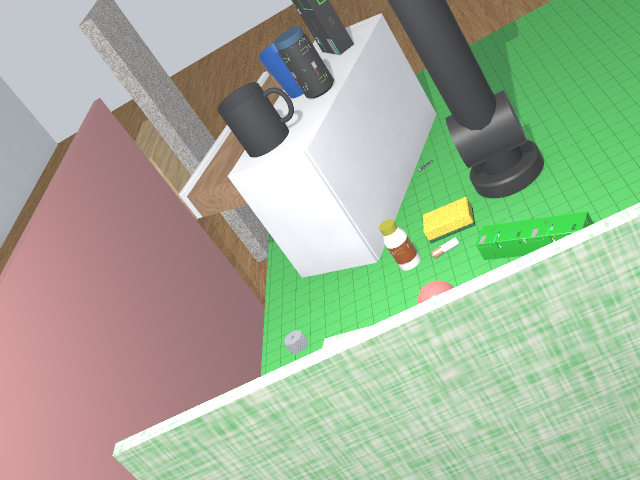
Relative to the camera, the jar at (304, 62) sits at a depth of 1.50 metres.
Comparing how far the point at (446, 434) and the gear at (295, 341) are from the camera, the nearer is the point at (446, 434).
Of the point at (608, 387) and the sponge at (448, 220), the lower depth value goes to the point at (608, 387).
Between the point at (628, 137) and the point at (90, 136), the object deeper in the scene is the point at (90, 136).
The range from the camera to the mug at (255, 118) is 1.43 metres.
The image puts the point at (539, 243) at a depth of 1.27 metres.
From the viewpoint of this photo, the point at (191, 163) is 2.86 metres away.
